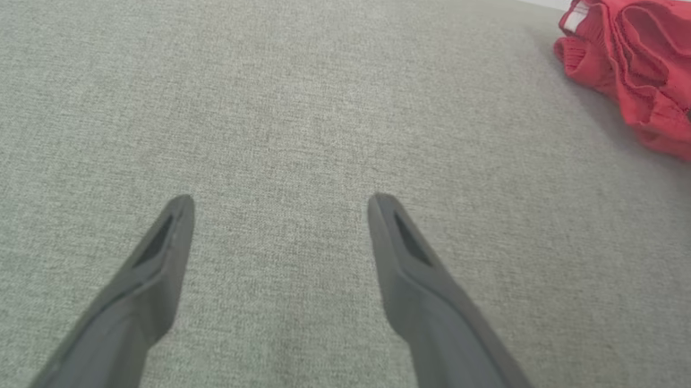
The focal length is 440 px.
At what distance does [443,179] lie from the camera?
0.733 ft

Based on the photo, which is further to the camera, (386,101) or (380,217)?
(386,101)

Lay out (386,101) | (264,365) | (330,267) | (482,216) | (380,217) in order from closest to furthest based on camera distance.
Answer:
(380,217) < (264,365) < (330,267) < (482,216) < (386,101)

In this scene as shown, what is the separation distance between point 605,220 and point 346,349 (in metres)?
0.155

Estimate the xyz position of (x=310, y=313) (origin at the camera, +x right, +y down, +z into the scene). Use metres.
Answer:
(-0.013, 0.045, 0.165)

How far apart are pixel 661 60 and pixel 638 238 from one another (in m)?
0.110

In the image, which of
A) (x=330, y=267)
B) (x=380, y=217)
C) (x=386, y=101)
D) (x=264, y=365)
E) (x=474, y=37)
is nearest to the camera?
(x=380, y=217)

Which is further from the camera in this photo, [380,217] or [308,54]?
[308,54]

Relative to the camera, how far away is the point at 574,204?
238 mm

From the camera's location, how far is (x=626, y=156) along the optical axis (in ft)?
0.904

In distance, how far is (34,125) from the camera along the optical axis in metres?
0.179

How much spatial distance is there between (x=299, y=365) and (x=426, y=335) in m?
0.089

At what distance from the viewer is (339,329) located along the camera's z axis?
6.51 inches

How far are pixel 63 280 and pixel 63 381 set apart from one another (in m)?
0.108

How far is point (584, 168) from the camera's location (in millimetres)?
258

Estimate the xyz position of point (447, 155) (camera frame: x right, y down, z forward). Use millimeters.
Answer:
(52, -20, 235)

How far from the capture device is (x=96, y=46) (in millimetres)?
221

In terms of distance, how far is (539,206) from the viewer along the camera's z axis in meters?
0.230

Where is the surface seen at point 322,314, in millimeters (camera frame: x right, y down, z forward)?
(-9, 46, 167)

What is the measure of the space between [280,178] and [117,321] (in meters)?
0.132

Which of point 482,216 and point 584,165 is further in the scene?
point 584,165

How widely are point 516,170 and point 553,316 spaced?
0.079 metres

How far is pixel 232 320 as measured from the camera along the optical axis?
6.11 inches
